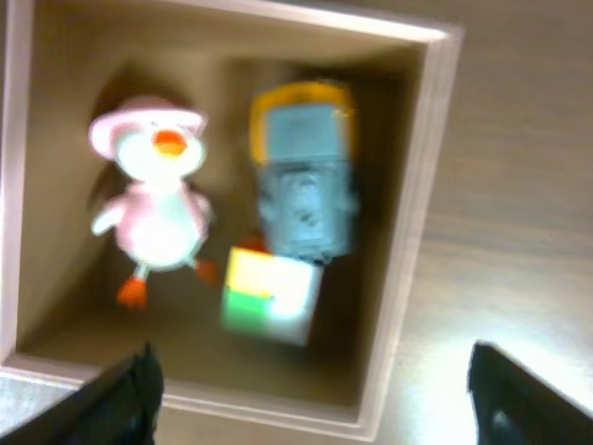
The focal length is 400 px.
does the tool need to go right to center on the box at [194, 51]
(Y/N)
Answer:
N
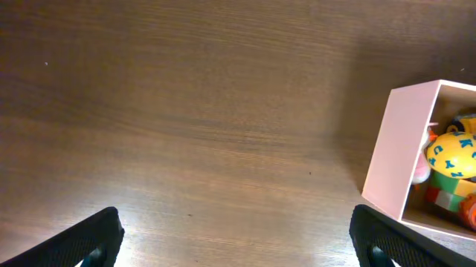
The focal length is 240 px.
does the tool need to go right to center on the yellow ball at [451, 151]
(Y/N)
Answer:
Y
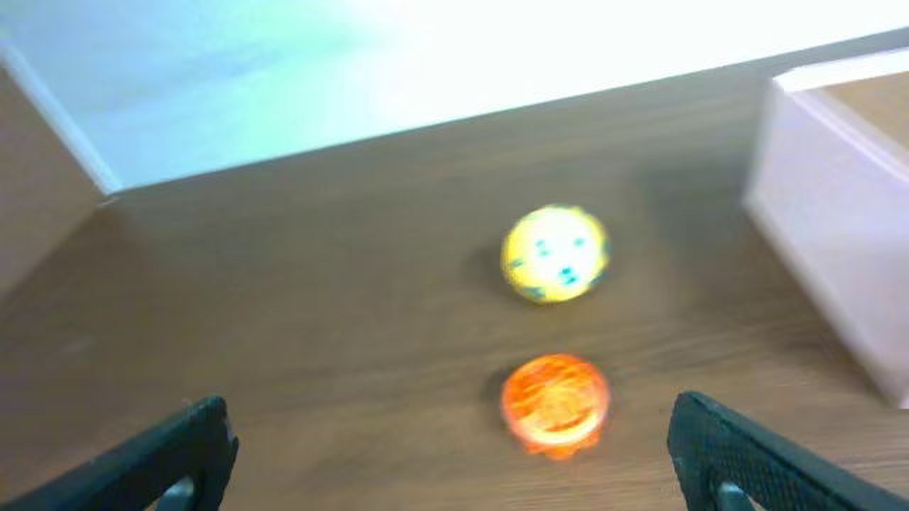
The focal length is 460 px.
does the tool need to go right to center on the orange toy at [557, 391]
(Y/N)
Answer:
Y
